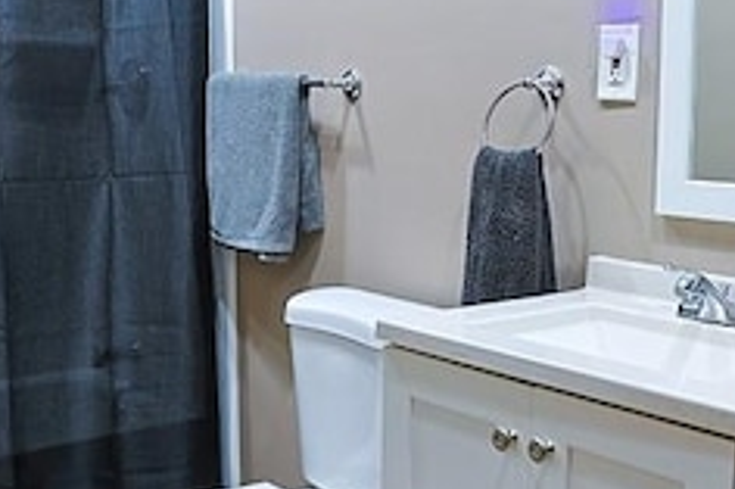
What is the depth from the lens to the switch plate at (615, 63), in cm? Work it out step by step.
Opposite edges: (619, 22), (617, 105)
True span across the view ≈ 13.8 cm
Apparent span = √((619 − 617)² + (105 − 22)²) = 83 px
Focal length ≈ 1080 px
Depth = focal length × true span / apparent span = 1080 × 13.8 / 83 = 179.6 cm
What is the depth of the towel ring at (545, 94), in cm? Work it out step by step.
Opposite edges: (543, 65), (543, 152)
True span across the view ≈ 15.5 cm
Apparent span = 152 − 65 = 87 px
Depth = focal length × true span / apparent span = 1080 × 15.5 / 87 = 192.4 cm
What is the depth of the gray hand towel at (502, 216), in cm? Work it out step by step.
Opposite edges: (508, 149), (508, 299)
True span across the view ≈ 26.3 cm
Apparent span = 299 − 149 = 150 px
Depth = focal length × true span / apparent span = 1080 × 26.3 / 150 = 189.4 cm
